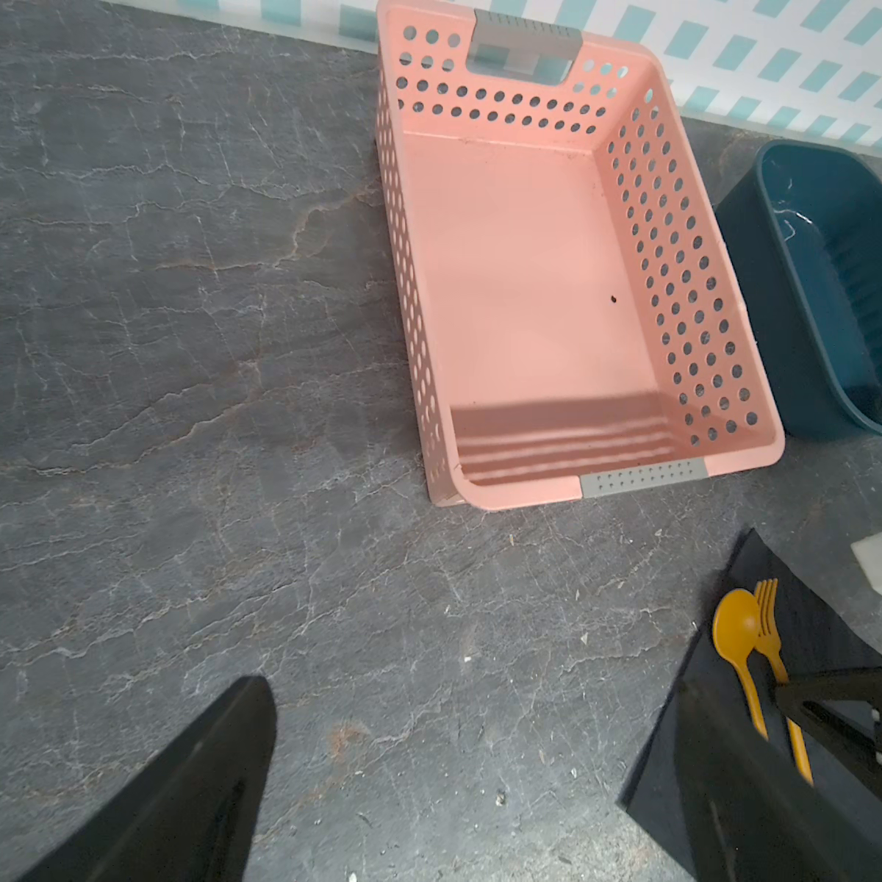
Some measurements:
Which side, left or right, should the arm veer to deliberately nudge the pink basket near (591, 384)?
right
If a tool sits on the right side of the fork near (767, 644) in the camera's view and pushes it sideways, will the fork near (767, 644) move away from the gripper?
no
